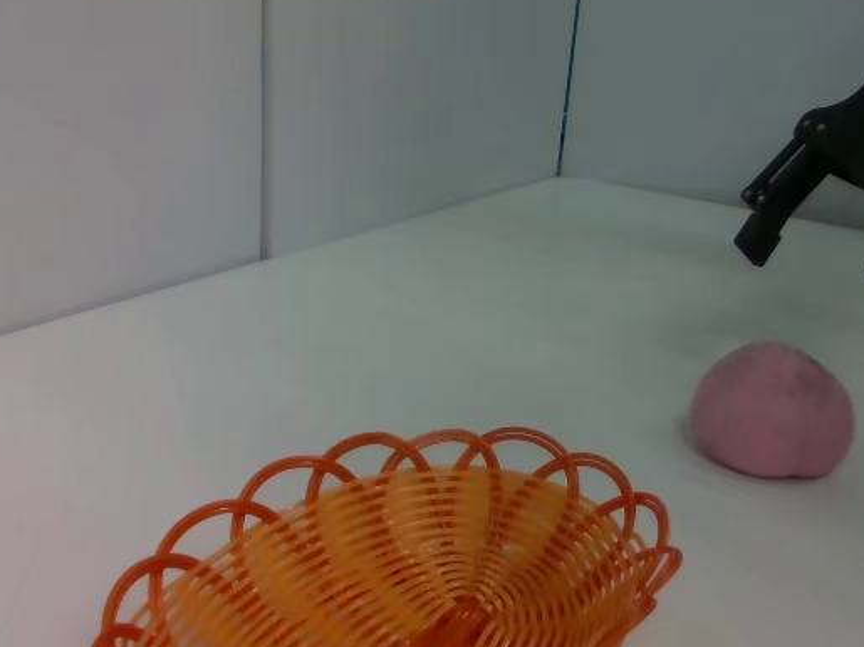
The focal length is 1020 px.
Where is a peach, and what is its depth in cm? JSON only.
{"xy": [774, 408], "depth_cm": 40.4}
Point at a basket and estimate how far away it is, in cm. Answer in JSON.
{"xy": [400, 569], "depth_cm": 31.8}
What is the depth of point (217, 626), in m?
0.275
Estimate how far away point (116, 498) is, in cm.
37.0
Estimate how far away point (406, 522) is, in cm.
32.9
